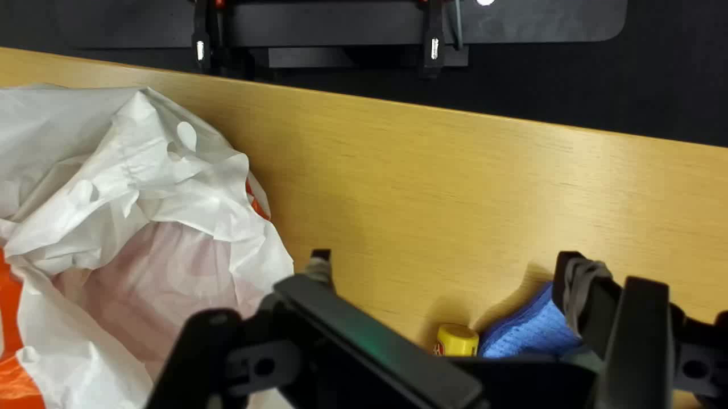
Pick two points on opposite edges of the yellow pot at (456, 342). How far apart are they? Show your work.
Actual size ≈ 3.8 cm
Edges: (436, 338), (478, 343)
Size in the image = √((478 - 436)² + (343 - 338)²) = 42 px
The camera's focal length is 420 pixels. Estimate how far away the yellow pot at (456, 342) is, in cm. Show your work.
Depth = focal length · actual size / size in the image = 420 · 3.8 / 42 = 38.0 cm
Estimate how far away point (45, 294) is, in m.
0.301
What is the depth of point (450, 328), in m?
0.406
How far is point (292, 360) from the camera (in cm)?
11.1
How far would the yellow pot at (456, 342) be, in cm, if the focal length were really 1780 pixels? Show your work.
Depth = focal length · actual size / size in the image = 1780 · 3.8 / 42 = 161.0 cm
